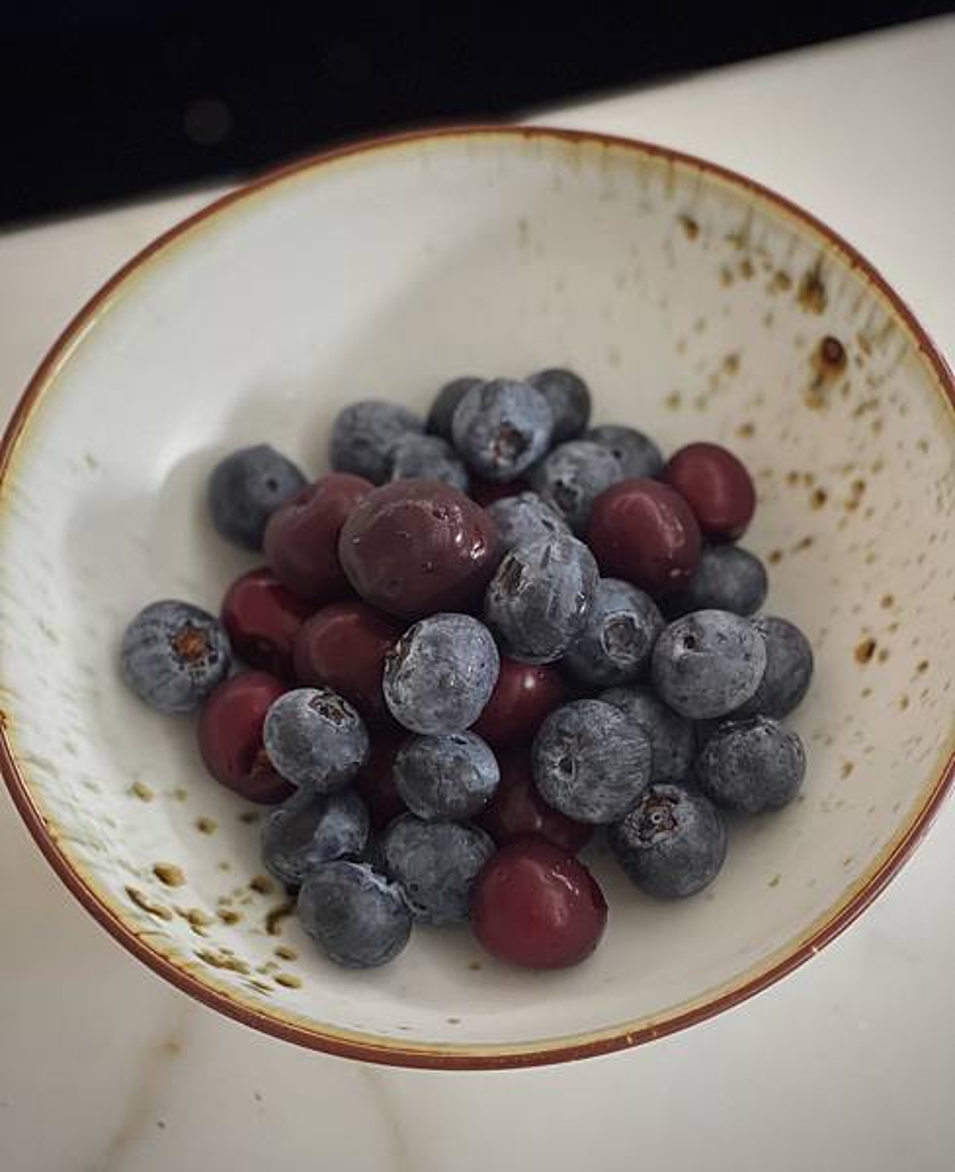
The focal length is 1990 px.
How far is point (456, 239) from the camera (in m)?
0.290
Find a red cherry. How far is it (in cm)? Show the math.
Pixel: (418, 549)
Edge pixels: (340, 542), (498, 555)
Size in pixels = √((498 − 340)² + (555 − 542)²) = 159 px
Physical size ≈ 2.0 cm
Distance = focal length × physical size / size in pixels = 1990 × 2.0 / 159 = 25.0 cm
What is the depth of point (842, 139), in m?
0.322
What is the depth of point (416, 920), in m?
0.256
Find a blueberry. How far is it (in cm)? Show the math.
Pixel: (541, 596)
Edge pixels: (512, 657), (571, 538)
Size in pixels = √((571 − 512)² + (657 − 538)²) = 133 px
Physical size ≈ 1.7 cm
Distance = focal length × physical size / size in pixels = 1990 × 1.7 / 133 = 25.4 cm
